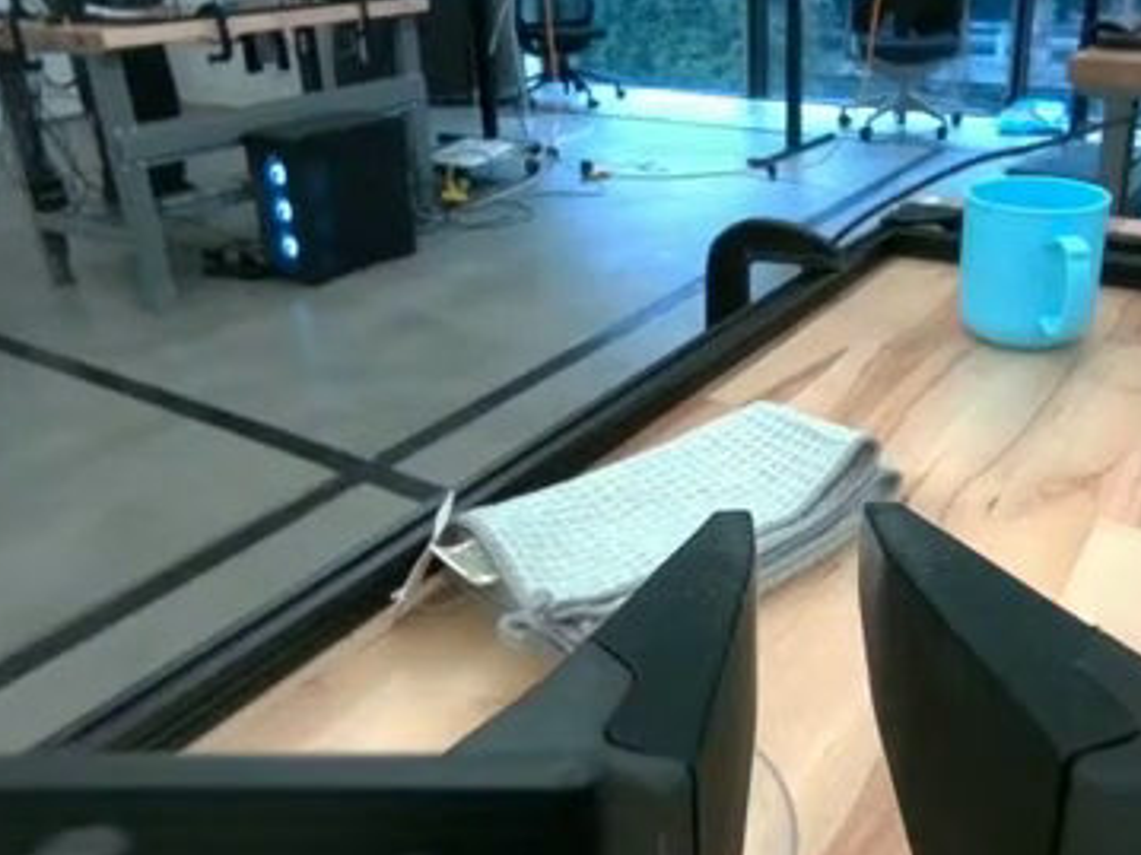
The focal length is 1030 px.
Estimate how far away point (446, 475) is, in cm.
225.3
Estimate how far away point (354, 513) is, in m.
2.12
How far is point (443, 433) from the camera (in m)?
2.44
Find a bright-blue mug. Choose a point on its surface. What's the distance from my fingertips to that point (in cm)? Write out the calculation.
Where the fingertips would meet: at (802, 553), depth: about 11.0 cm
Bright-blue mug: at (1037, 255), depth: about 59.6 cm
Ahead = object depth - fingertip depth = 59.6 - 11.0 = 48.6 cm
Right of the fingertips: about 18.1 cm
Down from the fingertips: about -8.7 cm
Total distance = sqrt(ahead^2 + right^2 + down^2) = sqrt(48.6^2 + 18.1^2 + (-8.7)^2) = 52.6 cm
